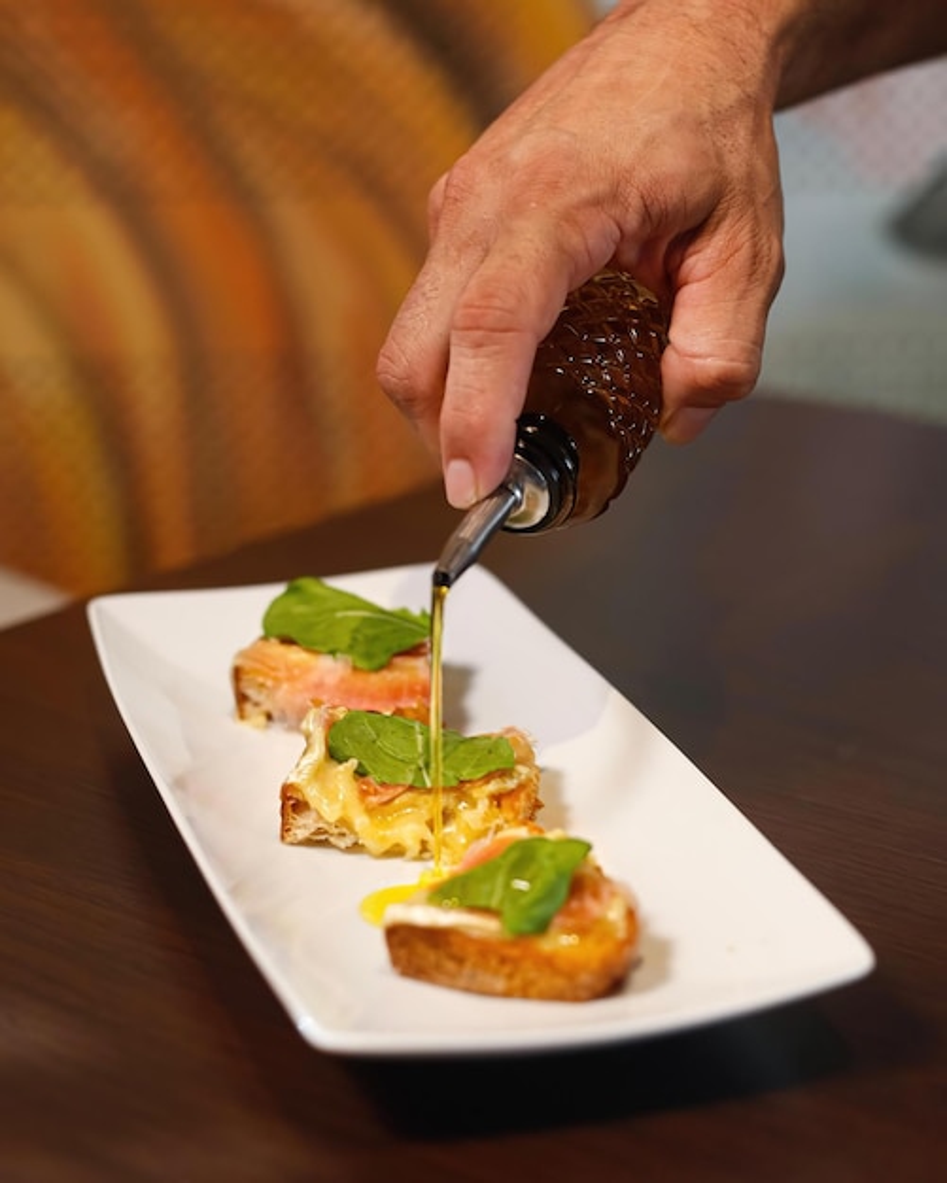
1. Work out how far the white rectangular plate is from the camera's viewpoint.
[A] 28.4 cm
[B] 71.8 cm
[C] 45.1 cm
[B]
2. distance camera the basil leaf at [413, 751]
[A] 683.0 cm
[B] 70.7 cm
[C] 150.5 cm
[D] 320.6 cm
[B]
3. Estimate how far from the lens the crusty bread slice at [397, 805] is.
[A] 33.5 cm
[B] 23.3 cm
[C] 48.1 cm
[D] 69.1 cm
[D]
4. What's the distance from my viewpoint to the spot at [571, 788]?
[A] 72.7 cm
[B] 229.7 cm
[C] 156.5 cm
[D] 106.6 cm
[A]
